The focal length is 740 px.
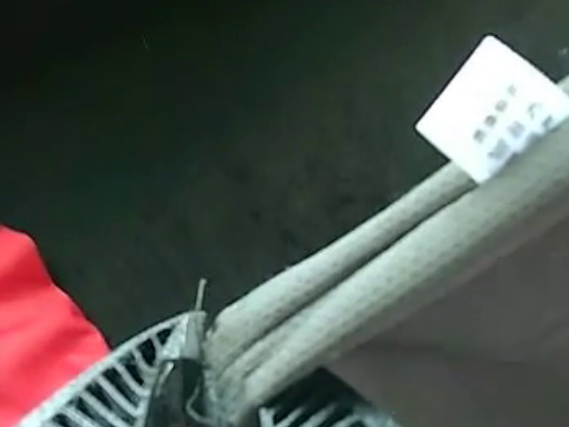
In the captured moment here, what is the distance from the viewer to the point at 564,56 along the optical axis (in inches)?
17.72

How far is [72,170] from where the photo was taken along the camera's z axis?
442 mm

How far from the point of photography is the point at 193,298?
15.52 inches

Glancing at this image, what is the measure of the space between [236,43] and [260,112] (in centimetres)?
5.8

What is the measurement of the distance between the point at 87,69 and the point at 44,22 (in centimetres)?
5.6

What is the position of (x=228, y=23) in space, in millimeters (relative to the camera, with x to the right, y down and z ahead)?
(-37, -125, 489)

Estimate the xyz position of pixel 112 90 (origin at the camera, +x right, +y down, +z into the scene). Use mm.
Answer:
(-109, -78, 470)

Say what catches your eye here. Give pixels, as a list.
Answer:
- white label (494, 110)

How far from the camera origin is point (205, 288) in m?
0.396

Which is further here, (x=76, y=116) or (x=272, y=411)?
(x=76, y=116)

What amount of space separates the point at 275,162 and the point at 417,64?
0.109 metres

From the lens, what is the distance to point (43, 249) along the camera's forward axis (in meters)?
0.417

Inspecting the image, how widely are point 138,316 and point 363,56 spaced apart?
0.211 meters

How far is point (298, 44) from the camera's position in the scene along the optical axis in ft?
1.559

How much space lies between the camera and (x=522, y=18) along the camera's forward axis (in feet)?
1.537

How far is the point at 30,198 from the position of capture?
43.5cm

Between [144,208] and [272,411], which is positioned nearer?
[272,411]
